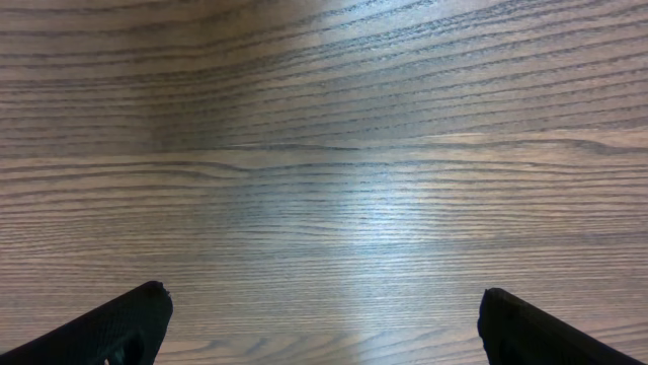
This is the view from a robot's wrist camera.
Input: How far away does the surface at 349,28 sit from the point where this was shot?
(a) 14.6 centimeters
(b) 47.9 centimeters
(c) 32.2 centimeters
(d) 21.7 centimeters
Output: (a)
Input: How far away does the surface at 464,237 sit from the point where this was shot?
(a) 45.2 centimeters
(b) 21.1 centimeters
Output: (b)
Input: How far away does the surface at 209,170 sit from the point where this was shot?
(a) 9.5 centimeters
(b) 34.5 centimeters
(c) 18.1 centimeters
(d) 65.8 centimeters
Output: (c)
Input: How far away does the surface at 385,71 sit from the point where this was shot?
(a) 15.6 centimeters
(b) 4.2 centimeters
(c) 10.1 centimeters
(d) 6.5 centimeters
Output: (a)
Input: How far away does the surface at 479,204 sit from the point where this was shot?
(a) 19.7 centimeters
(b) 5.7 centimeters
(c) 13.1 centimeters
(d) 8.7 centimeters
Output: (a)
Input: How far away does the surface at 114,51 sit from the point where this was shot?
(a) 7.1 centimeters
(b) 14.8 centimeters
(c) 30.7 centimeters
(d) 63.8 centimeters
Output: (b)
